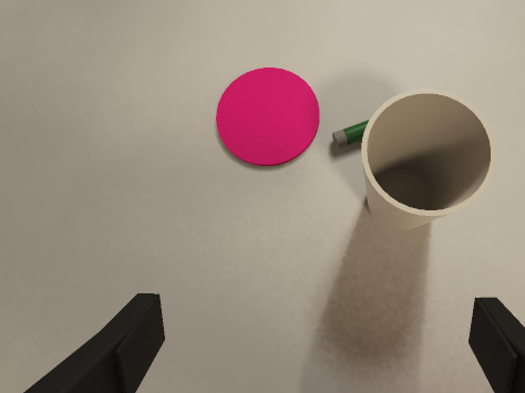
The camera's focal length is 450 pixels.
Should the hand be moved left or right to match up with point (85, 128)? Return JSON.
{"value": "left"}
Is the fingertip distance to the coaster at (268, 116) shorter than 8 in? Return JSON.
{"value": false}
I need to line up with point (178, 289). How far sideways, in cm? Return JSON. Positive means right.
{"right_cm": -10.8}
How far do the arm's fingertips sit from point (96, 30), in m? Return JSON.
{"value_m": 0.377}
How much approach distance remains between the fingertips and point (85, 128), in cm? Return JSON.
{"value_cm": 26.2}
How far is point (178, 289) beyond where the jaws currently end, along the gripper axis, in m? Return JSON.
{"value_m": 0.191}
